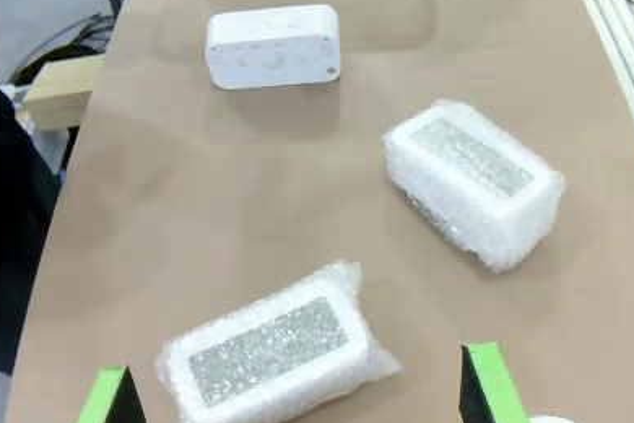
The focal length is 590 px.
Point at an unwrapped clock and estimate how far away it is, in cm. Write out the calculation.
Pixel: (273, 49)
Opposite edges: (205, 53), (339, 42)
Span in the image = √((339 − 205)² + (53 − 42)²) = 134 px
Real span ≈ 13.5 cm
Distance = focal length × real span ÷ span in the image = 590 × 13.5 ÷ 134 = 59.4 cm
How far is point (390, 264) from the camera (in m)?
0.491
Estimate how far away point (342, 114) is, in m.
0.588
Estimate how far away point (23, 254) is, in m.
0.729
